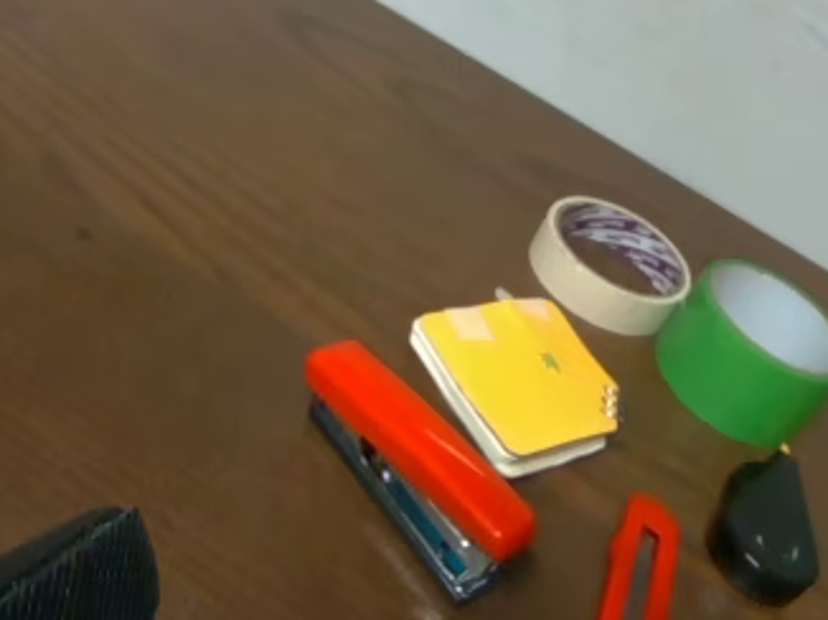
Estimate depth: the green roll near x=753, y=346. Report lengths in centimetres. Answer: Roughly 38.4 centimetres.
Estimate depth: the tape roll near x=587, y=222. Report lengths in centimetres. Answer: Roughly 48.3 centimetres.
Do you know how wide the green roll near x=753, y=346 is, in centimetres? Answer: 8.3 centimetres or so.
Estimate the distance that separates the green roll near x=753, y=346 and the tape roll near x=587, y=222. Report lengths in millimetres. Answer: It's about 137 millimetres.
